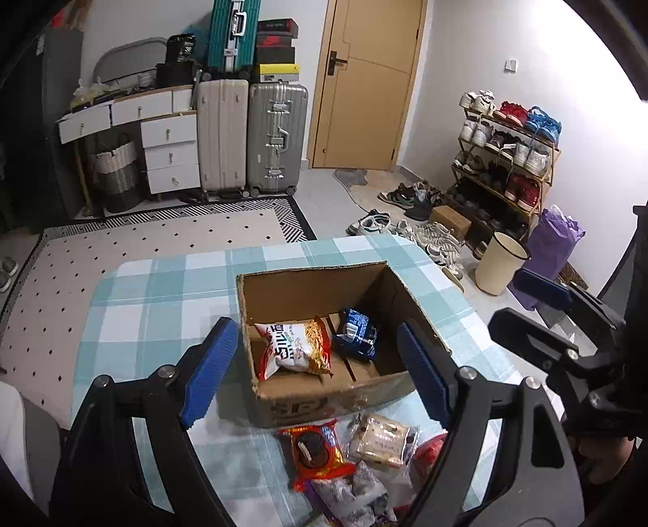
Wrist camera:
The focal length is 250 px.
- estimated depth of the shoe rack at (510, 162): 101.6 centimetres
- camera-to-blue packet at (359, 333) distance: 31.1 centimetres
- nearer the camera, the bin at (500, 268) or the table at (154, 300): the table
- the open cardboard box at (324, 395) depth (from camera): 18.1 centimetres
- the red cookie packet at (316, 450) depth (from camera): 19.6 centimetres
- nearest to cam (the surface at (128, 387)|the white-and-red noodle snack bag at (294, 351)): the surface at (128, 387)
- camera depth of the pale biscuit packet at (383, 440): 21.7 centimetres
